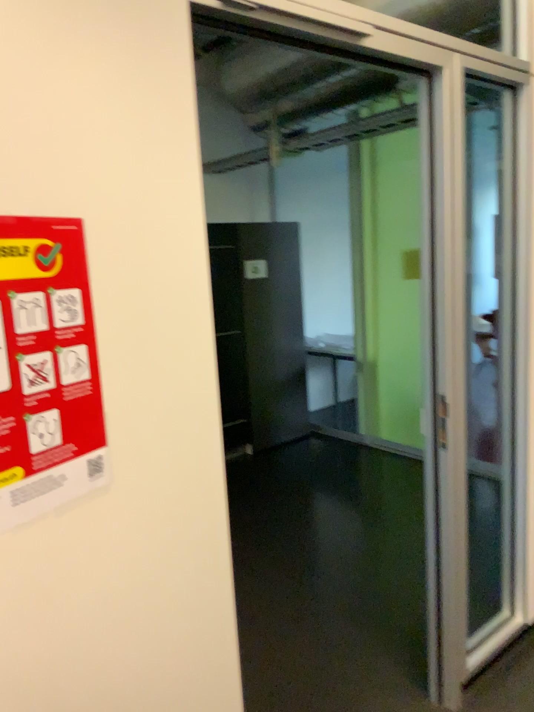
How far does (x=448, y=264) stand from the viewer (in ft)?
5.85

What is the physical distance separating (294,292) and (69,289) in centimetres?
413

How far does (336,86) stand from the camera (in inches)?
125

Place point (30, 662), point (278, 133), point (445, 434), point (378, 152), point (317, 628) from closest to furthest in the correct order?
point (30, 662), point (445, 434), point (317, 628), point (278, 133), point (378, 152)

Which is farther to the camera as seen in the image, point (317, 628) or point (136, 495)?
point (317, 628)

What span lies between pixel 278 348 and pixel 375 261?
1.04 meters

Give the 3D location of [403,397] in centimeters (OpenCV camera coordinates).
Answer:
(109, 39, 467)

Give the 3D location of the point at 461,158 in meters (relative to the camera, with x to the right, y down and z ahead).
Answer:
(0.60, -0.58, 1.80)

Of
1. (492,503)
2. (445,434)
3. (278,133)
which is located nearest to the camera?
(445,434)

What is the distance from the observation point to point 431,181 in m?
1.74

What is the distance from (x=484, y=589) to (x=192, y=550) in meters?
1.36

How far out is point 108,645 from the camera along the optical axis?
3.14ft

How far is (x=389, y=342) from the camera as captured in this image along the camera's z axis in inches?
185

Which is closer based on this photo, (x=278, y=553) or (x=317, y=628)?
(x=317, y=628)

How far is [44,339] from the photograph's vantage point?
32.8 inches

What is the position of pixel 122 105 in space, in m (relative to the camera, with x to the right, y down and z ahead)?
(-0.23, -0.39, 0.94)

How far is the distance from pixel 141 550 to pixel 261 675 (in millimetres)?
1538

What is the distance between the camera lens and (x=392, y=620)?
259 cm

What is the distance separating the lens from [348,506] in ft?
12.5

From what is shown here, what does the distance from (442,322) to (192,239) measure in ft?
3.31

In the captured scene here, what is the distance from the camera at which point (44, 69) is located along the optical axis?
0.83 meters

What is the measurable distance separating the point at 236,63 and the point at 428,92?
78.3 inches

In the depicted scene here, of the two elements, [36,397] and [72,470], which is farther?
[72,470]
